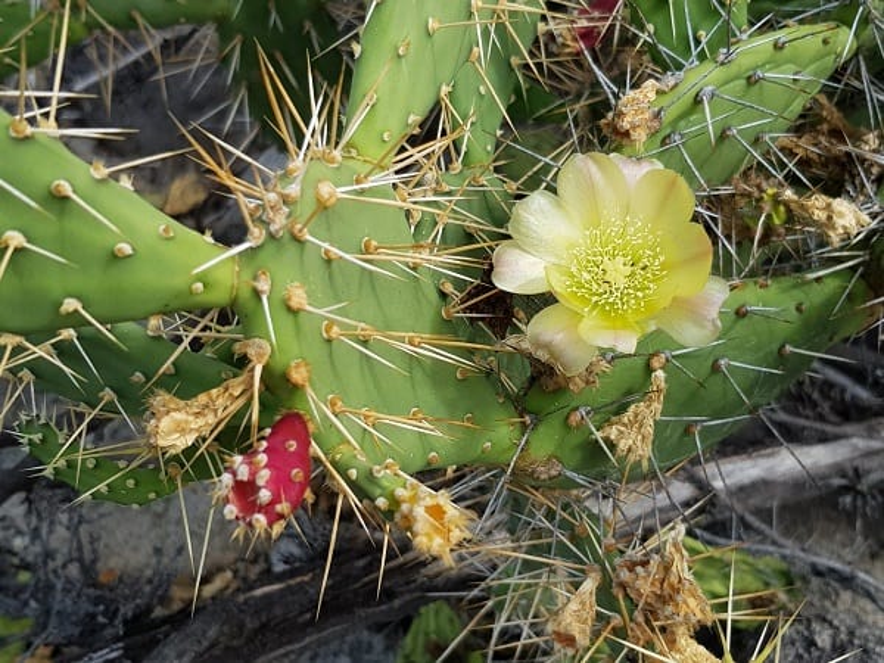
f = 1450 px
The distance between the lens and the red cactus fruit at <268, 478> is 37.9 cm.
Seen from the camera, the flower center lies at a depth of 43.3 cm.
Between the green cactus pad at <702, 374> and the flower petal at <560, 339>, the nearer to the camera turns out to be the flower petal.
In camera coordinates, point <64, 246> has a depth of 35.5 cm.
